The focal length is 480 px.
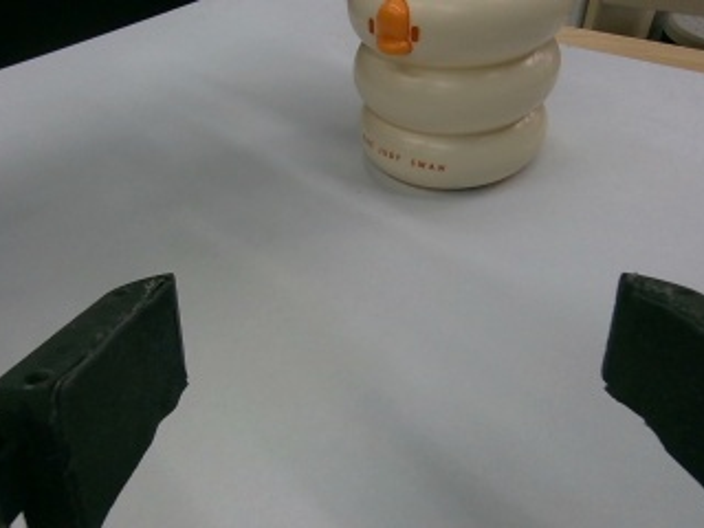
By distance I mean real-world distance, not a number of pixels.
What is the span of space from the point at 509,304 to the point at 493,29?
11.3cm

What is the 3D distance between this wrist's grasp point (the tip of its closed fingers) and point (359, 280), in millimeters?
102

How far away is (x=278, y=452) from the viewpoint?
16.1cm

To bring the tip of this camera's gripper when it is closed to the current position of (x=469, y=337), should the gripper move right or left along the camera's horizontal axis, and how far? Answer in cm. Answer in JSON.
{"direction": "right", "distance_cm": 3.8}

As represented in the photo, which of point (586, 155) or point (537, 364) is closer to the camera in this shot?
point (537, 364)

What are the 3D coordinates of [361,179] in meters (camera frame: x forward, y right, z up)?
(0.270, 0.006, 0.048)

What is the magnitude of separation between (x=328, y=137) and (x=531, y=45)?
0.137 m

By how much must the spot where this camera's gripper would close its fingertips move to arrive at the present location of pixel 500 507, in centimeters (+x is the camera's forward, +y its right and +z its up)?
(3.1, 3.6, -6.7)

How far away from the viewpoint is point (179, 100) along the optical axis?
1.192 feet

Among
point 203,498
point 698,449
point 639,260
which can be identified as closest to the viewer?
point 698,449

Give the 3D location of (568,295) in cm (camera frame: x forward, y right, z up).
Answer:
(19.8, 9.0, -1.3)

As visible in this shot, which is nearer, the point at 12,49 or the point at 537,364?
the point at 537,364

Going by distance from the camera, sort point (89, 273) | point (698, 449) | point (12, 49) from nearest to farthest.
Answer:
point (698, 449), point (89, 273), point (12, 49)

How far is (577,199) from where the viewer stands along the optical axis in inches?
9.53

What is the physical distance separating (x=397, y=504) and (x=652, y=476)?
0.258ft

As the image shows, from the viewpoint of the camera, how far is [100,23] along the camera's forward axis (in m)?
0.603

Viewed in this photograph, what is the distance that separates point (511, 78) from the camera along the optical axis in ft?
0.700

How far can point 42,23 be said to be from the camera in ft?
1.919

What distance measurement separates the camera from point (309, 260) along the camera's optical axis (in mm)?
226

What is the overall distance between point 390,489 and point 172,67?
0.393 m

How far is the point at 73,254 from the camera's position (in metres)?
0.244

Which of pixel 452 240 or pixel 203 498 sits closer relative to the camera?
pixel 203 498

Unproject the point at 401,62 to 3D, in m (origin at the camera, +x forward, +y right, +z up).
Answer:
(0.212, 0.022, 0.090)

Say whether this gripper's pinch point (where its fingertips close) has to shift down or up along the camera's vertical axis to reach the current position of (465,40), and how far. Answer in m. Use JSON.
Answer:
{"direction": "up", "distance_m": 0.098}

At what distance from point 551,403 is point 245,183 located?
0.196 meters

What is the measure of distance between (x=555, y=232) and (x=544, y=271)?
0.028 metres

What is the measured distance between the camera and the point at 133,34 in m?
0.487
